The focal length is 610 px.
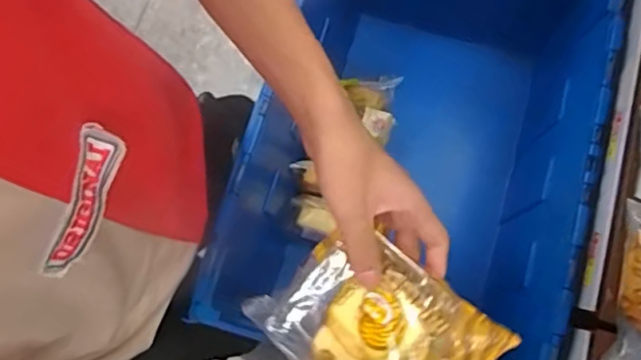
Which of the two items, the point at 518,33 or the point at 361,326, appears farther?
the point at 518,33

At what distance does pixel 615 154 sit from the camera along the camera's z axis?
2.363ft

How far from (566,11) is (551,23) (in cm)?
3.8

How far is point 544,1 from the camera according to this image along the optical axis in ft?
2.83

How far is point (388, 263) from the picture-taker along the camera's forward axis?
0.44 m

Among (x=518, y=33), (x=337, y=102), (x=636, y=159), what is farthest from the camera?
(x=518, y=33)

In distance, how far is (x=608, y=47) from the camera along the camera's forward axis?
0.73 m

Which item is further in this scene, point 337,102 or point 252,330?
point 252,330

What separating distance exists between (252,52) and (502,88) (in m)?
0.67

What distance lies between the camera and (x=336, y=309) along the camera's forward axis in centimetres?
44.4

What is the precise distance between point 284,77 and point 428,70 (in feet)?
2.21

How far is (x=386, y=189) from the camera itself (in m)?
0.42

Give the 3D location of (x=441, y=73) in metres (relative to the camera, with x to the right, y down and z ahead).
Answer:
(0.217, -0.191, 1.048)

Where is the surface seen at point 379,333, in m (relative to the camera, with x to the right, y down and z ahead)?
(0.044, 0.106, 0.437)

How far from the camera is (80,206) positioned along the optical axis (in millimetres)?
347

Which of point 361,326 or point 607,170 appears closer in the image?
point 361,326

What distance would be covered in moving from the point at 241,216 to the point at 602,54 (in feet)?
1.94

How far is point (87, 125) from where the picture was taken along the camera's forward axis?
347 millimetres

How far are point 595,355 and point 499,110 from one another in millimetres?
470

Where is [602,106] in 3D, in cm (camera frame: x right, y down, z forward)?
(33.5, -8.9, 69.1)

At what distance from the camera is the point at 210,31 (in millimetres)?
1631

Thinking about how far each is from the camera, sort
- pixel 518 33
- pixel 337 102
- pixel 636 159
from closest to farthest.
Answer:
1. pixel 337 102
2. pixel 636 159
3. pixel 518 33

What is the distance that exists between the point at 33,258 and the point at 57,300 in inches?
2.52
